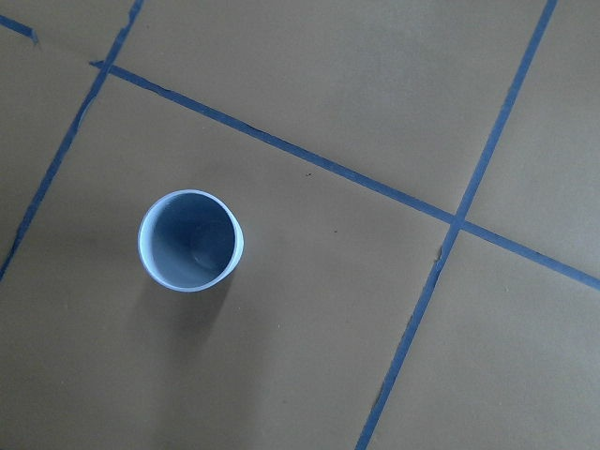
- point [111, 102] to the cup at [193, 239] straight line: 0.169 meters
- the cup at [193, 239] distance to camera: 0.437 meters
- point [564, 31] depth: 0.461 meters
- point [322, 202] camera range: 0.445 meters
